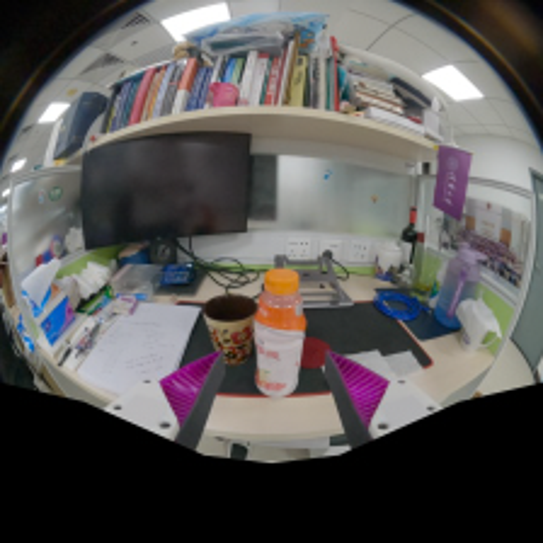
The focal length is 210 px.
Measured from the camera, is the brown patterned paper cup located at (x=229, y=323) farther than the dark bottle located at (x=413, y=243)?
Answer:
no
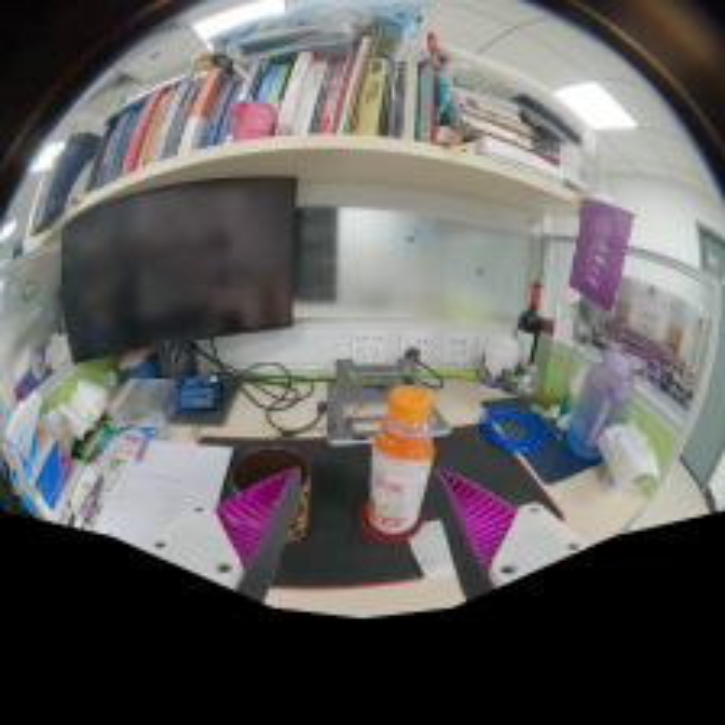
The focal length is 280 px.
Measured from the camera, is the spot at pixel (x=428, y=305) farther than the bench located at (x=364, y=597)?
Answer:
yes
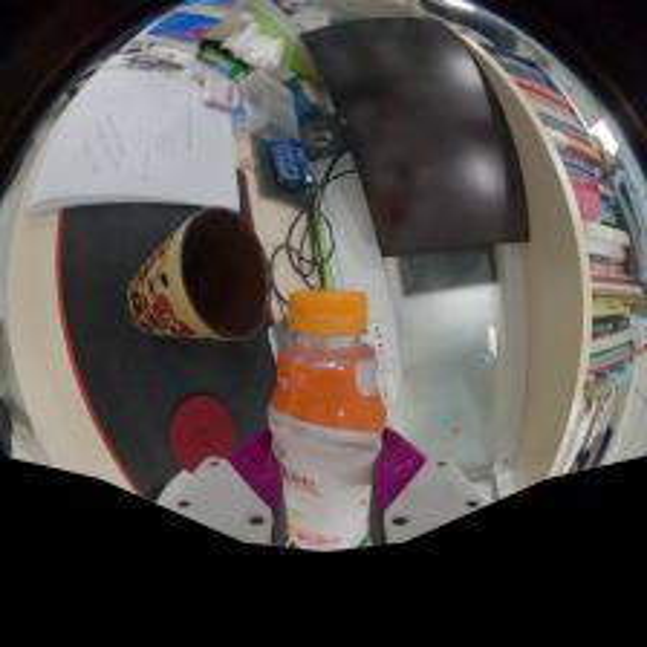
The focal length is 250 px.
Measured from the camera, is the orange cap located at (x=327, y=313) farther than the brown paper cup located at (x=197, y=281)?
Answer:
no
